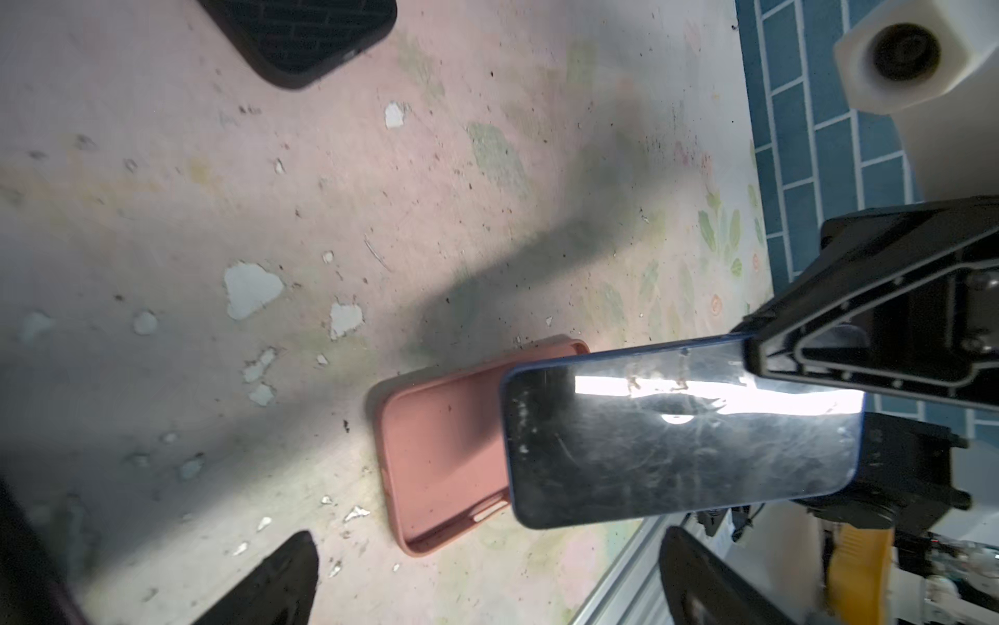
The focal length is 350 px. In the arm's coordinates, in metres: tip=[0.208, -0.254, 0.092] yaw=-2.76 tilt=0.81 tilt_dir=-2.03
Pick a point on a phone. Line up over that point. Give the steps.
Phone: pixel (643, 430)
Spot straight below the gripper: (370, 469)
Error right in the picture ≈ 0.067 m
Error up in the picture ≈ 0.021 m
Picture right, in the arm's axes = (cos(yaw), sin(yaw)) = (cos(-2.76), sin(-2.76)) = (-0.928, -0.372)
Picture up, in the arm's axes = (-sin(yaw), cos(yaw)) = (0.372, -0.928)
Move = error right · picture right + error up · picture up = 0.067 · (-0.928, -0.372) + 0.021 · (0.372, -0.928) = (-0.054, -0.044) m
Goal = tip + move = (0.208, -0.254) + (-0.054, -0.044) = (0.154, -0.298) m
Length of the move = √((-0.054)² + (-0.044)²) = 0.070 m
Lined up already (within 0.02 m)? 0.070 ≥ 0.02, so no
